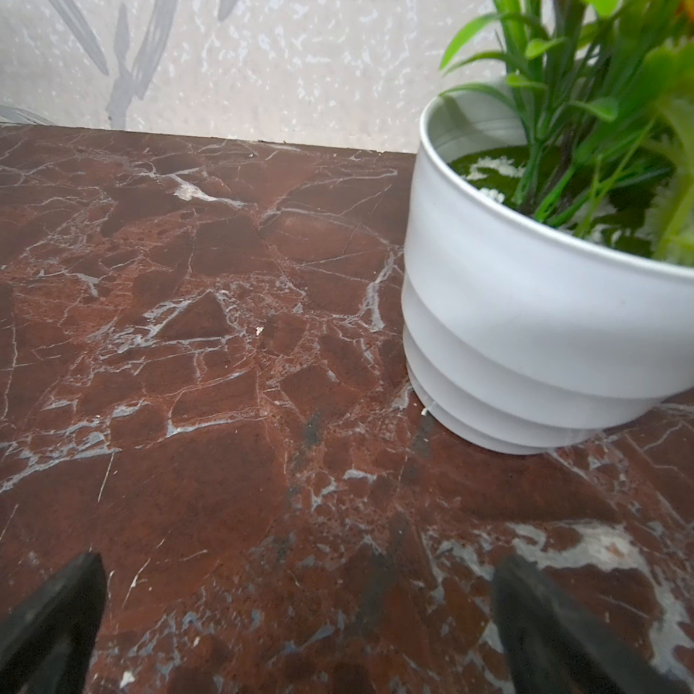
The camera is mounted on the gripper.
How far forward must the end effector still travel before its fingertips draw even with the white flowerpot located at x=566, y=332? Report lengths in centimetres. about 3.8 centimetres
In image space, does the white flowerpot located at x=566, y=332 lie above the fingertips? yes
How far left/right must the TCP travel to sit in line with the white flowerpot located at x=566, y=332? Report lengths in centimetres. right 7.9 centimetres
